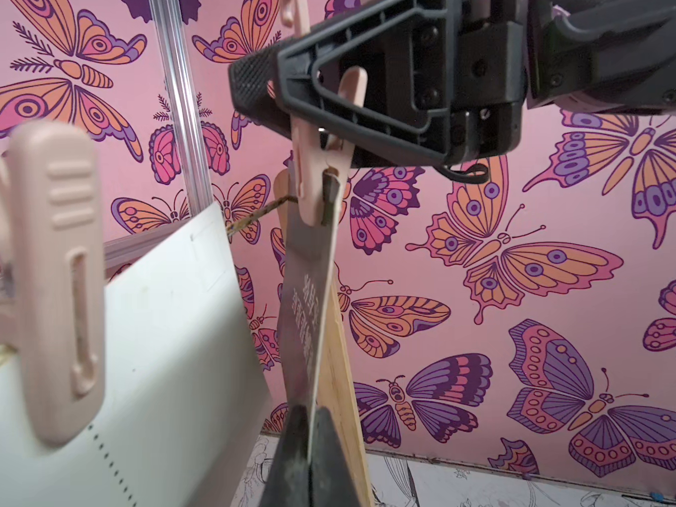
[INFO] direct distance the pink clothespin at (x=317, y=159)–point (x=394, y=459): 59.0 centimetres.
[INFO] the pink clothespin at (x=317, y=159) camera range: 12.7 centimetres.
[INFO] point (x=394, y=459) distance to camera: 58.9 centimetres.
[INFO] camera range gap point (x=154, y=167) over point (x=17, y=409): 48.3 centimetres.
[INFO] point (x=34, y=26) observed depth: 38.5 centimetres.
[INFO] depth of point (x=669, y=344): 49.1 centimetres.
[INFO] which farther point (x=437, y=424) vs point (x=466, y=117): Point (x=437, y=424).
